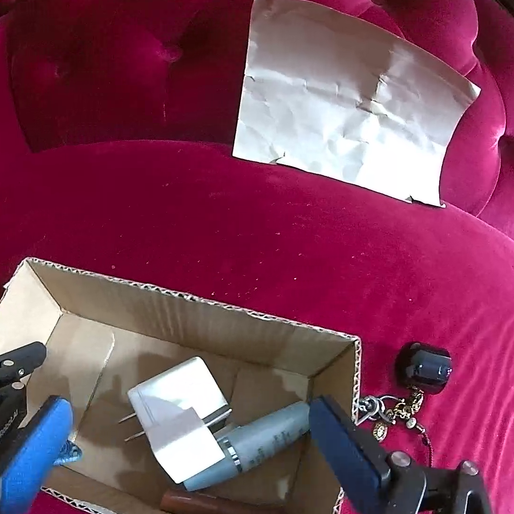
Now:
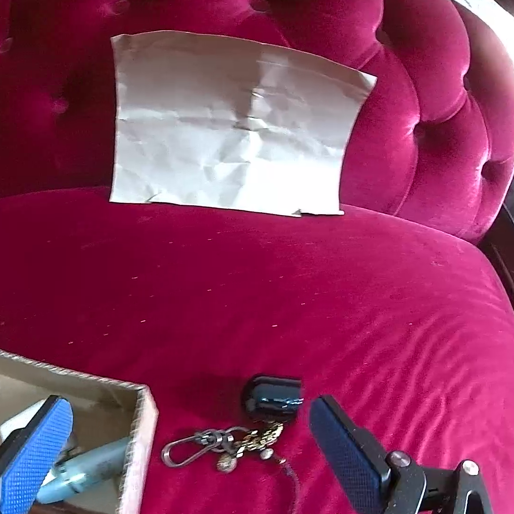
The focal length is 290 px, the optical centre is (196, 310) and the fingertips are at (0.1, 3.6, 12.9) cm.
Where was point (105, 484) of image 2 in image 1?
[274, 459]
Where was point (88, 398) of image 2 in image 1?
[235, 358]
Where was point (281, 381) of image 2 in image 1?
[436, 350]
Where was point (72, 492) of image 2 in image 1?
[236, 473]
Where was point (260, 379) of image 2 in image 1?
[417, 346]
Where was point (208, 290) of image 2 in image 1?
[352, 258]
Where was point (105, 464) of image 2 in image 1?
[281, 436]
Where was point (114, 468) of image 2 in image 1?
[290, 439]
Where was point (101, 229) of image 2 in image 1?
[226, 183]
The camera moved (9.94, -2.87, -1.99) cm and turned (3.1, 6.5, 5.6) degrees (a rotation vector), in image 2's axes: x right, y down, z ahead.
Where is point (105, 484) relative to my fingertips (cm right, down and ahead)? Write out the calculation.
Match in image 1: (274, 459)
Lens distortion: too large to triangulate
Depth by eye ~ 17.9 cm
Right of the camera ~ -6.7 cm
Down from the camera ~ 12.8 cm
Offset = (right, down, depth) - fingertips = (-6.7, 12.8, 17.9) - (0.1, 3.6, 12.9) = (-6.8, 9.2, 5.0) cm
Is that point where the fingertips would close? no
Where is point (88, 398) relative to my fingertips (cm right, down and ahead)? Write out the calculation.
Match in image 1: (235, 358)
Lens distortion: too large to triangulate
Depth by eye ~ 21.0 cm
Right of the camera ~ -8.5 cm
Down from the camera ~ 6.9 cm
Offset = (right, down, depth) - fingertips = (-8.5, 6.9, 21.0) - (0.1, 3.6, 12.9) = (-8.6, 3.3, 8.1) cm
Is that point where the fingertips would close? no
